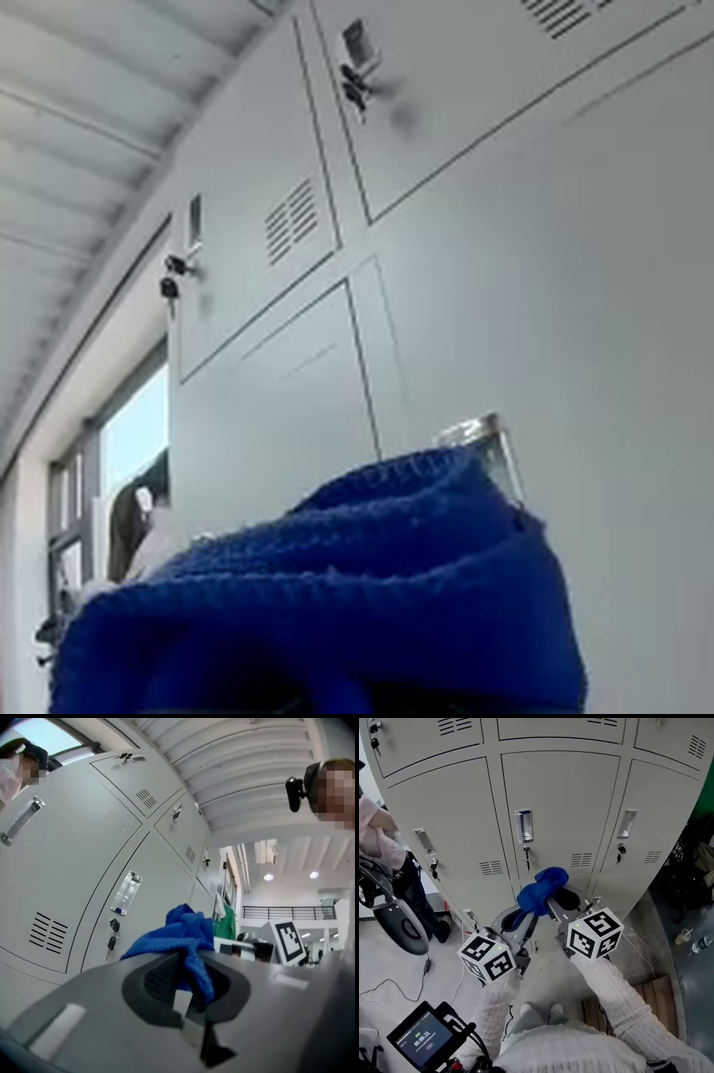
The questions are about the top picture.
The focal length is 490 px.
The spot at [88, 214] lies at roughly 2.1 meters from the camera.
The distance between the lens and the spot at [14, 664] is 2.8 meters.
The camera is separated from the spot at [156, 428] by 2.5 meters.
Between the spot at [262, 609] and the spot at [221, 479], the one lying at greater depth is the spot at [221, 479].
With the spot at [586, 398] set to zero depth, the spot at [63, 272] sits at 2.1 meters.
The distance from the spot at [262, 609] to the spot at [14, 664] is 4.4 meters.
As the crow flies, the spot at [586, 398] to the spot at [63, 272] is 2.7 meters.
